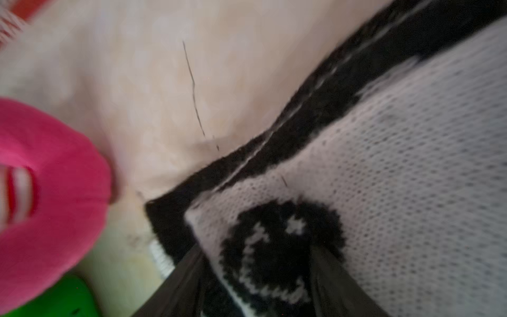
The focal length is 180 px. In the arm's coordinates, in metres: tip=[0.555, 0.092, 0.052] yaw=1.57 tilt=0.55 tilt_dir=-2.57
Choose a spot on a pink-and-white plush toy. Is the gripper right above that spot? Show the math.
Pink-and-white plush toy: at (55, 205)
Spot straight below the gripper: (268, 234)
Error right in the image: about -0.131 m
Error up in the image: about 0.019 m
Image right, in the arm's axes = (cos(yaw), sin(yaw)) = (cos(1.57), sin(1.57)) = (0.001, 1.000)
Image up, in the arm's axes = (-sin(yaw), cos(yaw)) = (-1.000, 0.001)
Move = error right * image right + error up * image up = -0.131 * (0.001, 1.000) + 0.019 * (-1.000, 0.001) = (-0.019, -0.131) m
Goal = tip + move = (0.555, 0.092) + (-0.019, -0.131) = (0.536, -0.039) m
Length of the move = sqrt((-0.019)^2 + (-0.131)^2) = 0.132 m
Lined up (within 0.02 m)? 0.132 >= 0.02, so no
